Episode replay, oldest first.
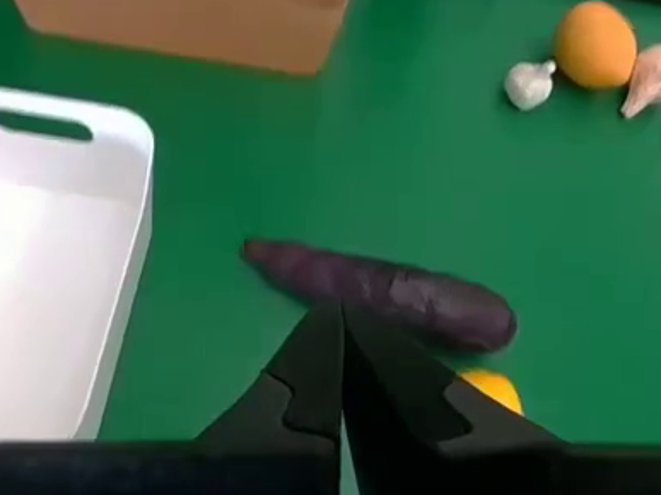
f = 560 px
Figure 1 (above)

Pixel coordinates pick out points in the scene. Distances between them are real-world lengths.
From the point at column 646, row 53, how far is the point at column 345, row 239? 30.7 centimetres
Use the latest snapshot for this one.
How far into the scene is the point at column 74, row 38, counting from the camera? 41.3 centimetres
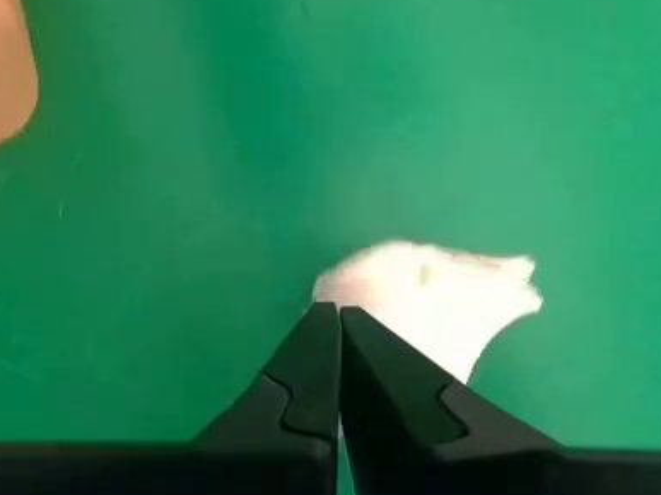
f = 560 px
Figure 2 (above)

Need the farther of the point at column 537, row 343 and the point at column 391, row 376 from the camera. the point at column 537, row 343
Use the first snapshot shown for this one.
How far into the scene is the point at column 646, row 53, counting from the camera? 46.4 centimetres
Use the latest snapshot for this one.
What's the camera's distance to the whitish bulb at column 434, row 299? 16.7 centimetres
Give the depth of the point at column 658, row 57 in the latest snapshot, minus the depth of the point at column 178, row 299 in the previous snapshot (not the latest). -14.6 centimetres
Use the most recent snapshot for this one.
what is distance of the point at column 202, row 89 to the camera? 17.8 centimetres
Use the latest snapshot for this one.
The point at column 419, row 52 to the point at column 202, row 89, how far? 7.1 centimetres
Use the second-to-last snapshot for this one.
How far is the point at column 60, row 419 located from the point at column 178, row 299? 8.9 centimetres
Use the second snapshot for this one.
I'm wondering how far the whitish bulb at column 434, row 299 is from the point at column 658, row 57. 10.6 centimetres
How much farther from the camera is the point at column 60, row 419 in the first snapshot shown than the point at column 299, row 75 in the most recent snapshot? 10.0 centimetres
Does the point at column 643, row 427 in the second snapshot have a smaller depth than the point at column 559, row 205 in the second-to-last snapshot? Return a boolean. true
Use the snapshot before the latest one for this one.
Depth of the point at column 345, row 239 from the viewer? 36.6 centimetres
